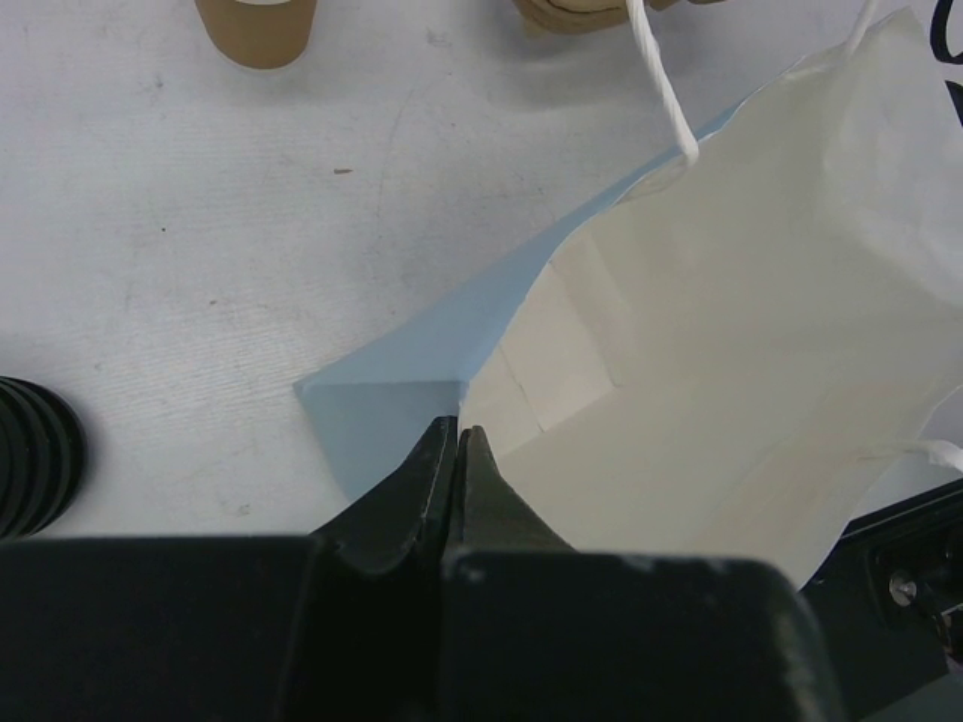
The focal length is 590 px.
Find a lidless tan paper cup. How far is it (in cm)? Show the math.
Location: (262, 33)
Opposite edges: (208, 34), (309, 34)
Apparent size = 309 − 208 = 101 px
Real size ≈ 6.0 cm
Distance = focal length × real size / apparent size = 590 × 6.0 / 101 = 35.0 cm
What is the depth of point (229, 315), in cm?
37.1
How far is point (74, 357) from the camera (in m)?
0.343
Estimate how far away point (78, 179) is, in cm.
35.4
